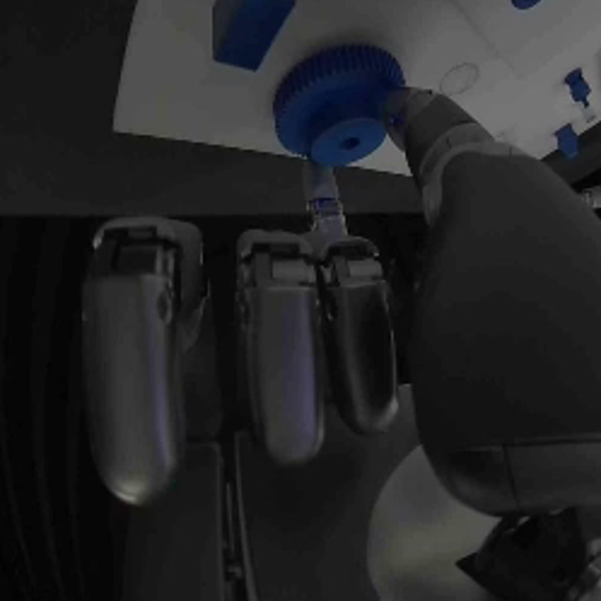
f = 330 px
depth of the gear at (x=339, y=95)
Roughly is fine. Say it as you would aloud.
eleven centimetres
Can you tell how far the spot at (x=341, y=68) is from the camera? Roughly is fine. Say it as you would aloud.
ten centimetres
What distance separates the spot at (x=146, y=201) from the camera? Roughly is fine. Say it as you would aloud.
nineteen centimetres
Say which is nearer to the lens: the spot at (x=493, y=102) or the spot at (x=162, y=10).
the spot at (x=162, y=10)
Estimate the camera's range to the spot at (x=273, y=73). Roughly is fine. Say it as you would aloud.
eleven centimetres
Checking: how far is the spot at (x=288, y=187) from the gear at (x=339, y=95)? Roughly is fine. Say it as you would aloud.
eleven centimetres
